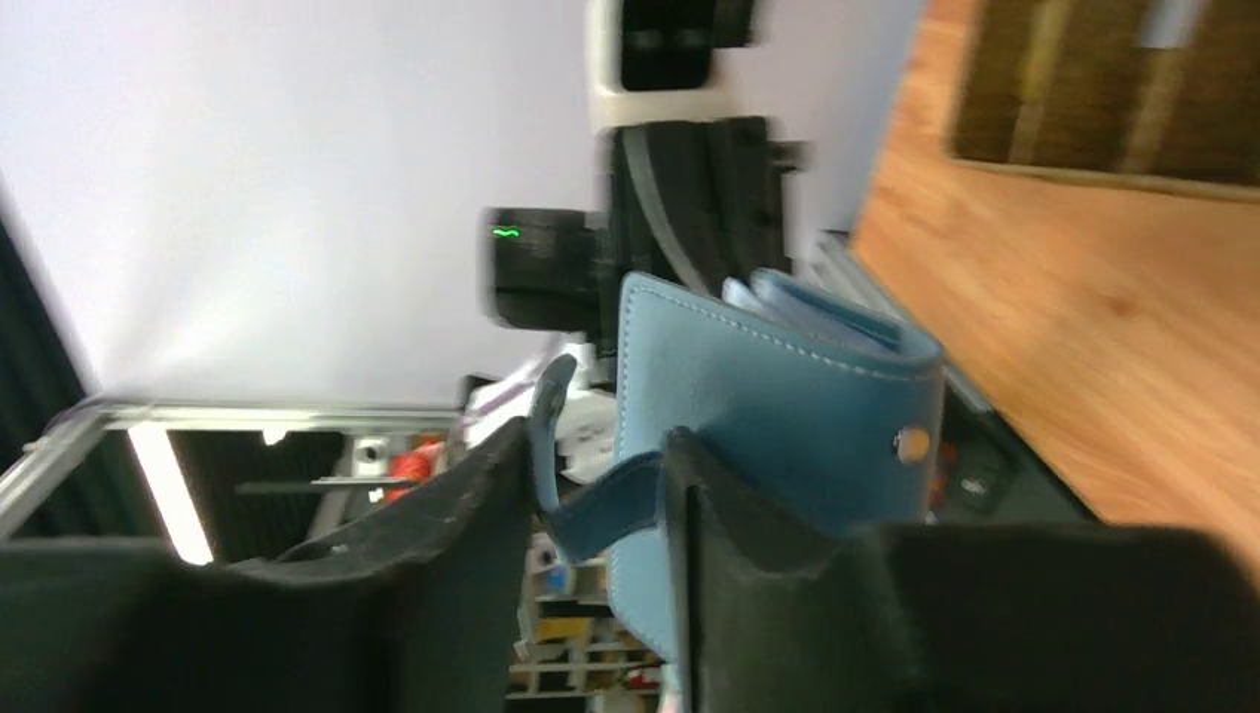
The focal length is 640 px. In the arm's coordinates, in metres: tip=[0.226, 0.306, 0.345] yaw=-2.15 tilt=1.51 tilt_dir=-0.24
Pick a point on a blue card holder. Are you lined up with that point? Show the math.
Blue card holder: at (803, 382)
Where the gripper would land if lowered straight down: right of the image
Error right in the image ≈ 0.048 m (measured parallel to the ground, though from here the point appears left of the landing spot)
Error up in the image ≈ -0.002 m
Image right, in the arm's axes = (cos(yaw), sin(yaw)) = (cos(-2.15), sin(-2.15)) = (-0.547, -0.837)
Image up, in the arm's axes = (-sin(yaw), cos(yaw)) = (0.837, -0.547)
Move = error right × image right + error up × image up = 0.048 × (-0.547, -0.837) + (-0.002) × (0.837, -0.547) = (-0.028, -0.039) m
Goal = tip + move = (0.226, 0.306) + (-0.028, -0.039) = (0.198, 0.267) m
Length of the move = √((-0.028)² + (-0.039)²) = 0.048 m
Lined up (within 0.02 m)? 0.048 ≥ 0.02, so no
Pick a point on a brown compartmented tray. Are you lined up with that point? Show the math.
Brown compartmented tray: at (1091, 110)
Where the gripper would land if lowered straight down: right of the image
Error right in the image ≈ -0.108 m
Error up in the image ≈ 0.229 m
Image right, in the arm's axes = (cos(yaw), sin(yaw)) = (cos(-2.15), sin(-2.15)) = (-0.547, -0.837)
Image up, in the arm's axes = (-sin(yaw), cos(yaw)) = (0.837, -0.547)
Move = error right × image right + error up × image up = -0.108 × (-0.547, -0.837) + 0.229 × (0.837, -0.547) = (0.251, -0.035) m
Goal = tip + move = (0.226, 0.306) + (0.251, -0.035) = (0.477, 0.271) m
Length of the move = √(0.251² + (-0.035)²) = 0.253 m
Lined up (within 0.02 m)? 0.253 ≥ 0.02, so no
